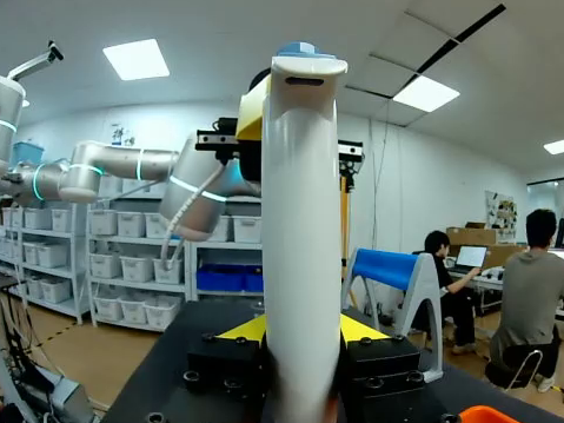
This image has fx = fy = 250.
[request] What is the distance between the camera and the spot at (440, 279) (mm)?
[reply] Around 1559 millimetres.
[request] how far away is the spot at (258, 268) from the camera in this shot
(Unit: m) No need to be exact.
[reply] Around 2.59 metres.
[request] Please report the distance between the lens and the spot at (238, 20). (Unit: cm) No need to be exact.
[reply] Around 149 centimetres.
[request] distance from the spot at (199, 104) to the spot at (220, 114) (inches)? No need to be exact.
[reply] Around 13 inches.
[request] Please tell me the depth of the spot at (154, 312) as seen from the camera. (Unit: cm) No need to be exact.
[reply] Around 194 centimetres.
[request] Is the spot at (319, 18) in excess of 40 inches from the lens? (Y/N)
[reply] Y.
